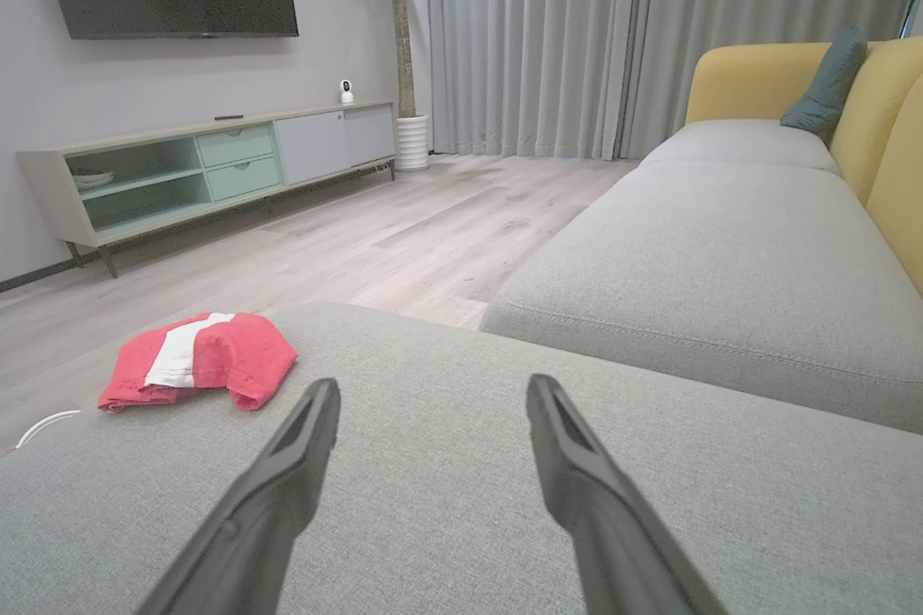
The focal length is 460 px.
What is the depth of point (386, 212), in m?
2.484
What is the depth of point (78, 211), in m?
1.725
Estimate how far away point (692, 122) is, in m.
2.404
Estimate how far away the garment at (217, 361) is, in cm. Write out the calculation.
Actual size ≈ 17.6 cm
Opposite edges: (116, 362), (294, 361)
Size in pixels = sqrt((294 - 116)^2 + (362 - 361)^2) = 178 px
Depth = focal length * actual size / size in pixels = 460 * 17.6 / 178 = 45.5 cm
